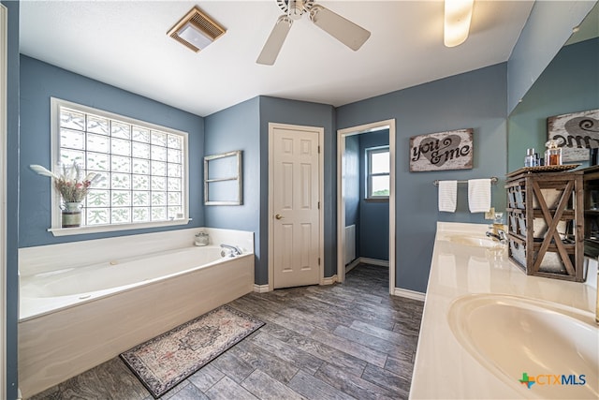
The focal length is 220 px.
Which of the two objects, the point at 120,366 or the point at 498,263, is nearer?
the point at 498,263

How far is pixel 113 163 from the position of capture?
7.95 ft

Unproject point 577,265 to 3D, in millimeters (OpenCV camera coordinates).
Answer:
(1009, 238, 785)

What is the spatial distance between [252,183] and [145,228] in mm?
1401

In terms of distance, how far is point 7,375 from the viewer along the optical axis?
1079mm

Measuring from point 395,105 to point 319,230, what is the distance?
5.73 feet

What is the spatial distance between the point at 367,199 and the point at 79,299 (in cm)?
367

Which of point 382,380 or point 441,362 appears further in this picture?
point 382,380

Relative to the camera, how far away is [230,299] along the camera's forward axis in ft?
7.74

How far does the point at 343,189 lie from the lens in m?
2.95

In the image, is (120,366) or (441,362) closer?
(441,362)

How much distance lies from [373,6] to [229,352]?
2.57 meters

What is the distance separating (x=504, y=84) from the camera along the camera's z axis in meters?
1.94

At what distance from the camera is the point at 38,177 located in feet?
6.27

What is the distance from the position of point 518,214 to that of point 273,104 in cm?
246

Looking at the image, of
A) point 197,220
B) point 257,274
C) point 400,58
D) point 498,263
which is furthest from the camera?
point 197,220

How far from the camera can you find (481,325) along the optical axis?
608 mm

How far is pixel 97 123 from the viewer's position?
7.60ft

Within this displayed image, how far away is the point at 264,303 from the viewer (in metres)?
2.33

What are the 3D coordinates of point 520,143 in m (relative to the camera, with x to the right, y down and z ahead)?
(1.67, -0.42, 1.63)

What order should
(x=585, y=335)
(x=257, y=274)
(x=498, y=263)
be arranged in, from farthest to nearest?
1. (x=257, y=274)
2. (x=498, y=263)
3. (x=585, y=335)

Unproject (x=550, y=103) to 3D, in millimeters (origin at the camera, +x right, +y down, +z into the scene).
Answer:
(1320, -506, 1134)

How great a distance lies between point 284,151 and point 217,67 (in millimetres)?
1087
